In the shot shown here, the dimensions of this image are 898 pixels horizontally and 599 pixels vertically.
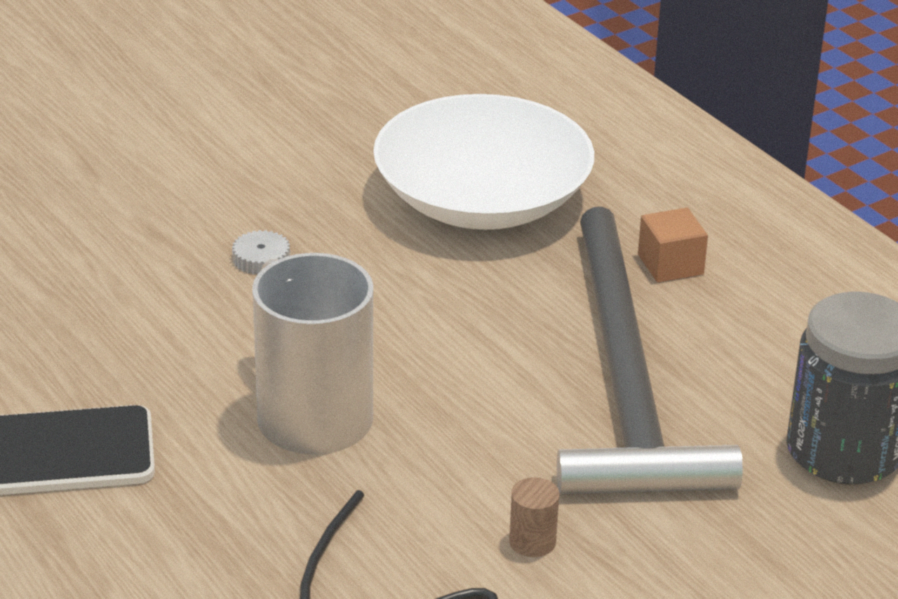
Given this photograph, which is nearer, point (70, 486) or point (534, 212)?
point (70, 486)

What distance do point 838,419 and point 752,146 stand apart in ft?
1.29

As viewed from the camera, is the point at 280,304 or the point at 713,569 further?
the point at 280,304

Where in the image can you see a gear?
[258,250]

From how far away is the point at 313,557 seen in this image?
1327 mm

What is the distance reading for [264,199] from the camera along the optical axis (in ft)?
5.38

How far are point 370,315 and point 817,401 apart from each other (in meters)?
0.27

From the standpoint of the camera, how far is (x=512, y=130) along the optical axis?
168.2 centimetres

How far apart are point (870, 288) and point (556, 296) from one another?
0.22 m

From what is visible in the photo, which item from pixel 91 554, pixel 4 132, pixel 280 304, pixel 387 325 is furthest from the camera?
pixel 4 132

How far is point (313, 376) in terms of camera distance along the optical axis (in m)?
1.38

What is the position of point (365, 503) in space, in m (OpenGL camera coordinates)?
(-0.050, -0.124, -1.375)

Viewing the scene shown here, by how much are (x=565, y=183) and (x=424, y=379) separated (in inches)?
9.14

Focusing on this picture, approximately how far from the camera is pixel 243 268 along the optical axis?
5.134 feet

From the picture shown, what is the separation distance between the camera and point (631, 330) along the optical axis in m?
1.48

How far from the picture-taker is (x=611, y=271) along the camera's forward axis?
153.2 centimetres

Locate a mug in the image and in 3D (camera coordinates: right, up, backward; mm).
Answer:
(313, 356), at (-81, -34, -1366)

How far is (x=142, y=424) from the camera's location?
1418 mm

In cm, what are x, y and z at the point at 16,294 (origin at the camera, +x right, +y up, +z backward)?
(-29.3, 0.4, -154.0)
